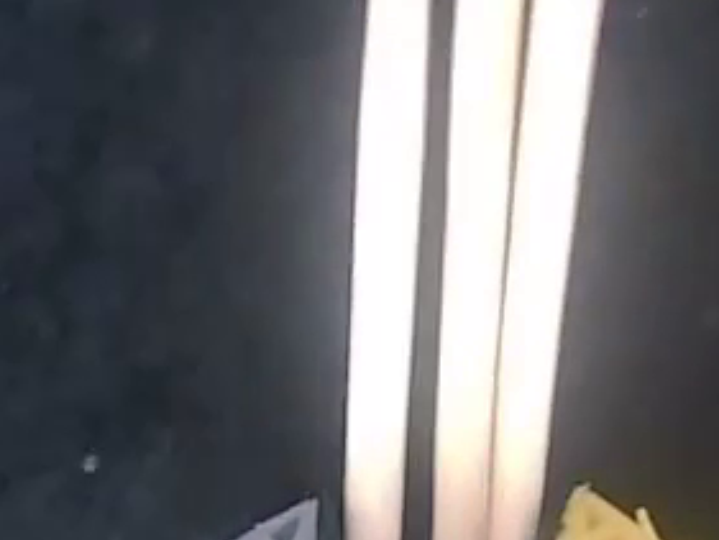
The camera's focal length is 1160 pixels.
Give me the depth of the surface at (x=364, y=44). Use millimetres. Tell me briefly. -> The distance between the lens and the surface at (x=364, y=44) is 125 millimetres.
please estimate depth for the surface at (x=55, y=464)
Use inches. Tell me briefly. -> The distance between the lens and the surface at (x=55, y=464) is 5.4 inches.
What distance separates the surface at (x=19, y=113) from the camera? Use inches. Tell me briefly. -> The camera is separated from the surface at (x=19, y=113) by 5.0 inches.
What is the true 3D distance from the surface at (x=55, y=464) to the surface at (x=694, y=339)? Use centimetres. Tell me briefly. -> The 3D distance between the surface at (x=55, y=464) and the surface at (x=694, y=339) comes to 7.5 centimetres.
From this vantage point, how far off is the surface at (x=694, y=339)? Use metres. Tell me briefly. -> The distance from the camera to the surface at (x=694, y=339) is 0.132 metres.
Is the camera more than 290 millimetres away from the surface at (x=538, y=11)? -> no
